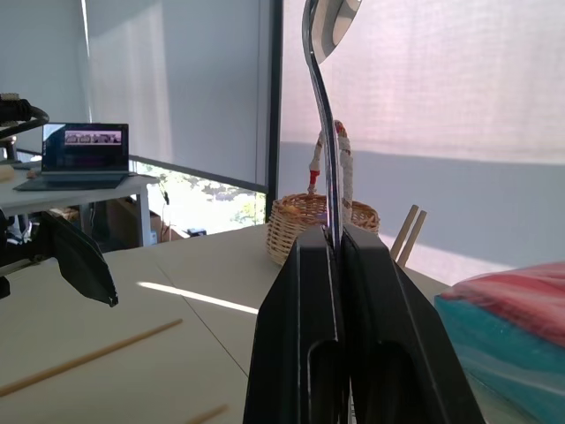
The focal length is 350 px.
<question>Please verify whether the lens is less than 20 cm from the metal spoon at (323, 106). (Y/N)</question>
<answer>Y.</answer>
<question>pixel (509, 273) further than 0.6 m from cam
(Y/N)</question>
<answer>N.</answer>
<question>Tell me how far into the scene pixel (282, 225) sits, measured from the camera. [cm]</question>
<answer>56.3 cm.</answer>
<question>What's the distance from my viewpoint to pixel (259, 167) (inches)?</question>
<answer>47.9 in.</answer>
